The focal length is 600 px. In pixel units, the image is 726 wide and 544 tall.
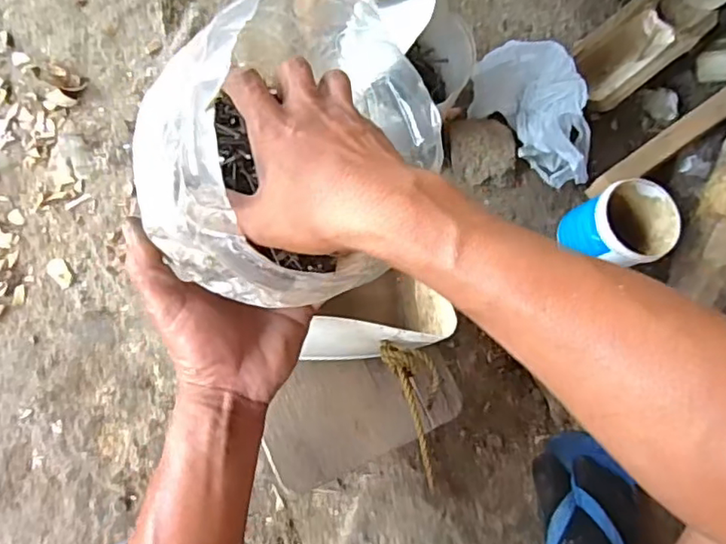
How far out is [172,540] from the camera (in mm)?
317

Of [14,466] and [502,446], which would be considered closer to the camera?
[14,466]

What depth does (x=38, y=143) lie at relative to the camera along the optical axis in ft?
2.41

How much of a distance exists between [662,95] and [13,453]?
955mm

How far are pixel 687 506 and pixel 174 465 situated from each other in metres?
0.25

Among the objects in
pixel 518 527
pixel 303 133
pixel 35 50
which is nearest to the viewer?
pixel 303 133

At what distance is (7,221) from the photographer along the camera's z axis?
0.70 meters

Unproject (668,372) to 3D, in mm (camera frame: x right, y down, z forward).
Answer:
(117, 38, 241)

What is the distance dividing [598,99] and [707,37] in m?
0.21

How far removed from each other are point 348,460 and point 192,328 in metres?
0.28

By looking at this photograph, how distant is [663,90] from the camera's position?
2.905 ft

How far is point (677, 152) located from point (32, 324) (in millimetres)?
854

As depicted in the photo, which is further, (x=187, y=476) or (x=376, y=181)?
(x=187, y=476)

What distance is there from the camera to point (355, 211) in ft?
0.95

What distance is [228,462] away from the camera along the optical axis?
1.140 feet

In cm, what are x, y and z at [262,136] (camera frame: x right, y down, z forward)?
(-5.6, -7.5, 32.7)

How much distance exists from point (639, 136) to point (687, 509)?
734mm

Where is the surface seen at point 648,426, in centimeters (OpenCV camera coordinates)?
(11.2, 6.1, 24.8)

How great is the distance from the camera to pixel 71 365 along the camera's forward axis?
66.4 centimetres

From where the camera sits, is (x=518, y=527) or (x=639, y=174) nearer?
(x=518, y=527)

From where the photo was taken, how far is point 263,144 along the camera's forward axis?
1.068ft

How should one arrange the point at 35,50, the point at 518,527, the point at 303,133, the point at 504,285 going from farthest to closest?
the point at 35,50 → the point at 518,527 → the point at 303,133 → the point at 504,285

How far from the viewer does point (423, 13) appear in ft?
1.81
